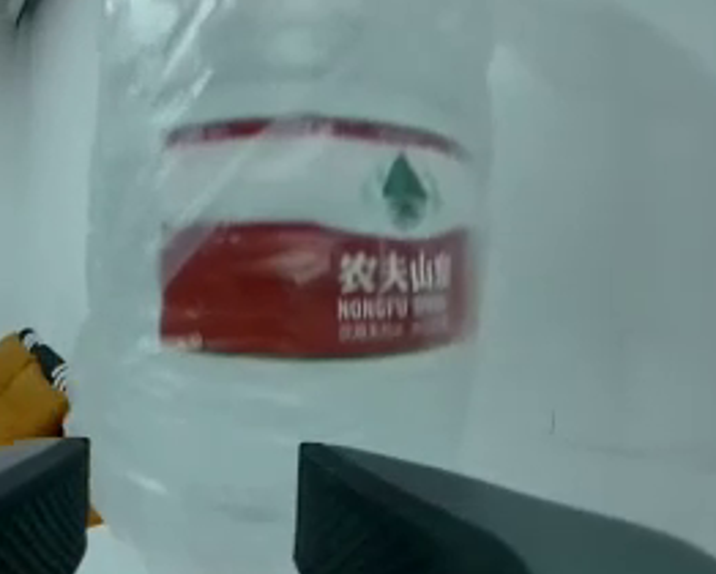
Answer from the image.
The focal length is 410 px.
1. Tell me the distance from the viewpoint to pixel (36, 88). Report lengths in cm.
Approximately 161.1 cm
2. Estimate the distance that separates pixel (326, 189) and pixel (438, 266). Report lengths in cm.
Approximately 7.1 cm
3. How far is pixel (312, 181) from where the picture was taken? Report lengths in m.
Approximately 0.174 m
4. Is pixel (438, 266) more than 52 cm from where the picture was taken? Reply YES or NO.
NO
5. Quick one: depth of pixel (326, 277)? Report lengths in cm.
Approximately 17.9 cm
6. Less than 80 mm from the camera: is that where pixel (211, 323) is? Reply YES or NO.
NO
